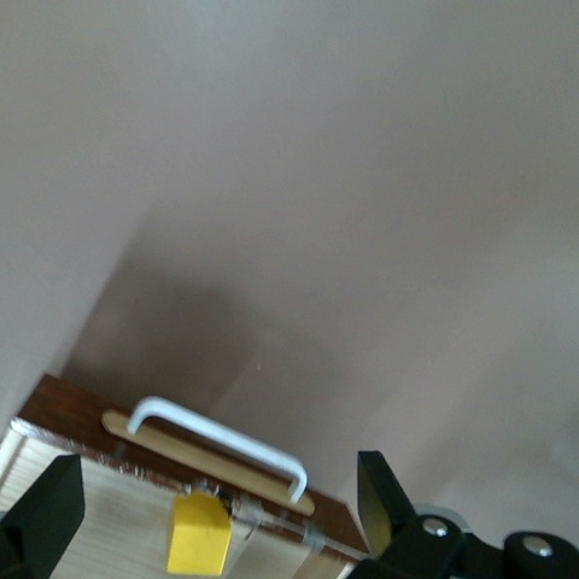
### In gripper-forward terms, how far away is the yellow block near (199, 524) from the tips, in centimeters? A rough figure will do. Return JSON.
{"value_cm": 20}

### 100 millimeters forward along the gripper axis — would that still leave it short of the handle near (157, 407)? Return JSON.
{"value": true}

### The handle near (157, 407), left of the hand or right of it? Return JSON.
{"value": "left"}

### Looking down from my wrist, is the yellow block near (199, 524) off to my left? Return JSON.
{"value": true}

